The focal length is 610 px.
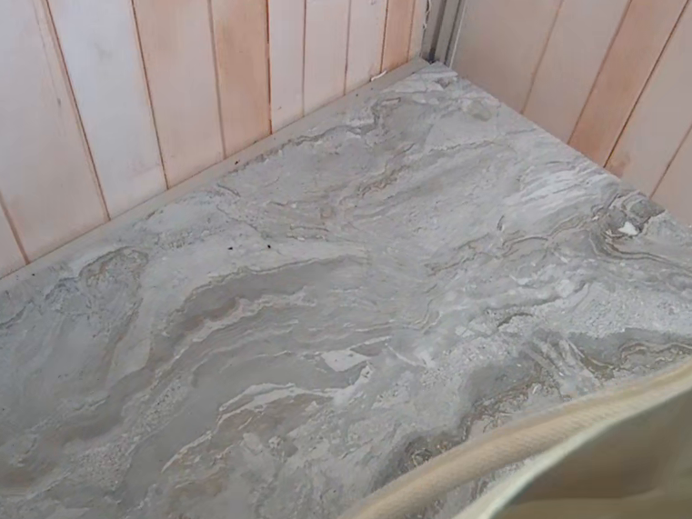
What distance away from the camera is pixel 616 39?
2.215ft

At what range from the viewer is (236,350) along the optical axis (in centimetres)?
46.4

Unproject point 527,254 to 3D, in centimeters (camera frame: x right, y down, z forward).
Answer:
(17.3, -0.1, 57.2)

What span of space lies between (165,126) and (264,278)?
157mm

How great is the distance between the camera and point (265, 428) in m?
0.423

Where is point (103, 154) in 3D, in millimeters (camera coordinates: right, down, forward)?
(-191, -73, 532)

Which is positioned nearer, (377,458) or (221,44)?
(377,458)

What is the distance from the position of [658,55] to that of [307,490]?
0.556 meters

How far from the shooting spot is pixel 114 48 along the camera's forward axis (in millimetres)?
503

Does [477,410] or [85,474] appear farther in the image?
[477,410]

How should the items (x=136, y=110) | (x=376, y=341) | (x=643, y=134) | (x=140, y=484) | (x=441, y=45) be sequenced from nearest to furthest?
1. (x=140, y=484)
2. (x=376, y=341)
3. (x=136, y=110)
4. (x=643, y=134)
5. (x=441, y=45)

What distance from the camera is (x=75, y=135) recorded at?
51.0 cm

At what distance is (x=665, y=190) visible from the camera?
704 mm

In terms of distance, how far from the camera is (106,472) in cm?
39.2

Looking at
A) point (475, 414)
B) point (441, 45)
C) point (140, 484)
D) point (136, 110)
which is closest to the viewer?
point (140, 484)

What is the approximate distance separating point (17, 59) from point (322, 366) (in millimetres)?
279

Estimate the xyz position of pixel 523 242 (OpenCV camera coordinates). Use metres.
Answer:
(0.171, -0.013, 0.583)

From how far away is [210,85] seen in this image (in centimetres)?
58.5

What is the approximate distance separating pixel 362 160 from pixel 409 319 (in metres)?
0.190

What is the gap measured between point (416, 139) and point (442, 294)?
0.202 m

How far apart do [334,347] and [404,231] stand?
145mm

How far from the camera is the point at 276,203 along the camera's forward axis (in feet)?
1.888

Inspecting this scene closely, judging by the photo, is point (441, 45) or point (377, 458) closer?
point (377, 458)
